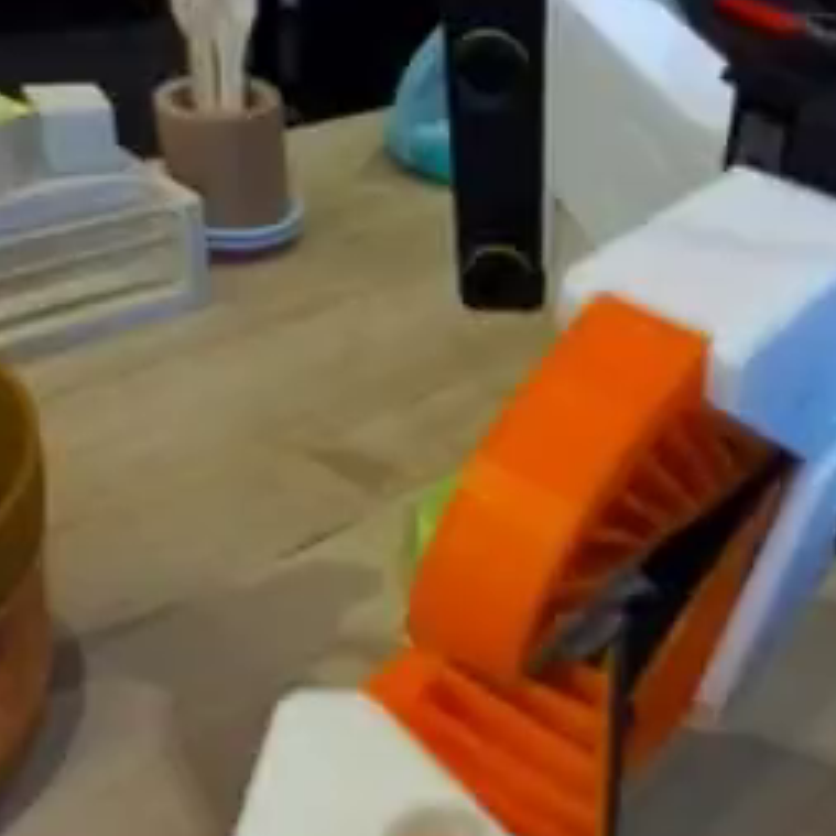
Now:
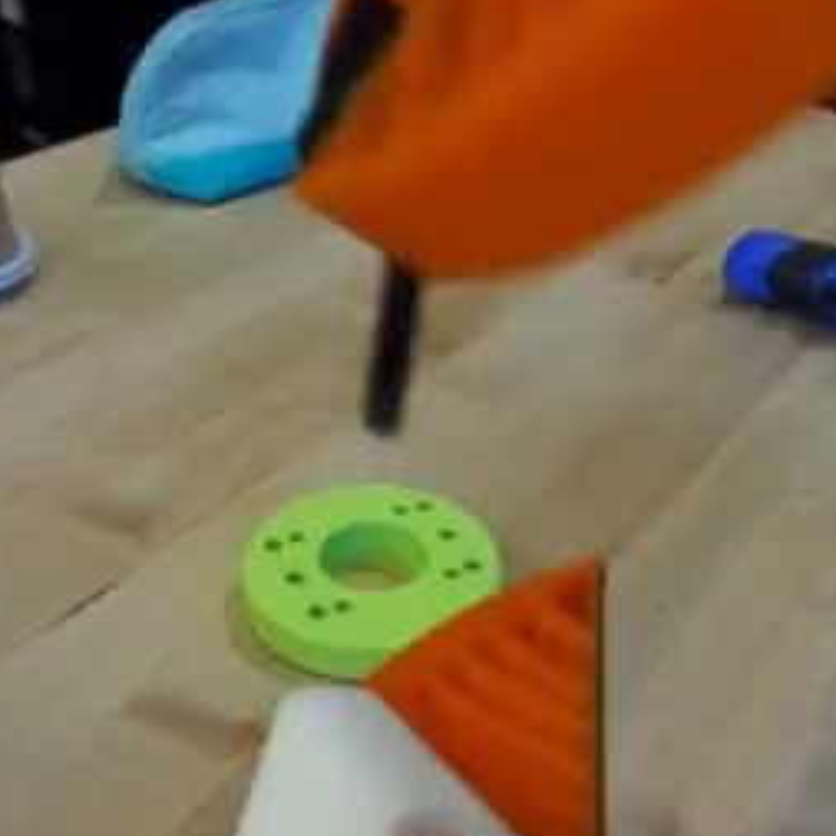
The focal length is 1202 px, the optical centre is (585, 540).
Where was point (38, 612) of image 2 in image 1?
[273, 542]
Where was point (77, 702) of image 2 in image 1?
[300, 629]
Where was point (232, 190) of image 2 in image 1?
hidden
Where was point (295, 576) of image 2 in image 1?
hidden
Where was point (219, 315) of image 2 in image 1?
hidden
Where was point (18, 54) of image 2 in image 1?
[287, 35]
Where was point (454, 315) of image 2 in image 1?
hidden
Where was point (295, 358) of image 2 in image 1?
[529, 343]
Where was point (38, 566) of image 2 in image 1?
[278, 500]
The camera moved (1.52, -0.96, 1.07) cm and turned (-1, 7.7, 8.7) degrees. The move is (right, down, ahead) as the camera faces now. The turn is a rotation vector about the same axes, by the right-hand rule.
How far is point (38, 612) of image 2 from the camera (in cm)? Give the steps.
Match in image 1: (273, 542)
Lens distortion: small
Corrected for the turn = (273, 542) rotated by (1, -7.7, -8.7) degrees = (96, 583)
Shift in x = 96 - 38 = 58 px
Pixels from centre = 96 - 585 = -489 px
Depth = (focal length * move right - pixels from centre * move ahead) / shift = (1202 * 1.52 - (-489) * 1.07) / 58 = (1827.04 - (-523.23)) / 58 = 2350.27 / 58 = 40.5 cm
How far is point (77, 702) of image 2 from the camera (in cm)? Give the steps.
Match in image 1: (300, 629)
Lens distortion: small
Corrected for the turn = (300, 629) rotated by (1, -7.7, -8.7) degrees = (140, 668)
Shift in x = 140 - 77 = 63 px
Pixels from centre = 140 - 585 = -445 px
Depth = (focal length * move right - pixels from centre * move ahead) / shift = (1202 * 1.52 - (-445) * 1.07) / 63 = (1827.04 - (-476.15)) / 63 = 2303.19 / 63 = 36.6 cm
